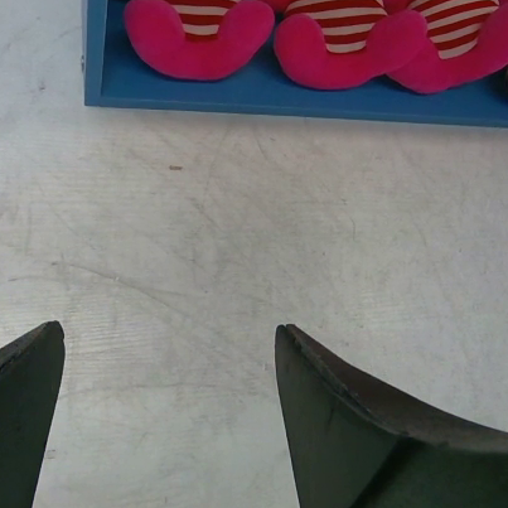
Prompt: From the camera's view, would pushing the doll seen at (337, 40) on its right side make it slide toward the plush toy seen at (194, 28)?
Response: yes

Prompt: Sliding the doll seen at (337, 40) toward the plush toy seen at (194, 28)? Push it left or right, as the camera sees it?
Response: left

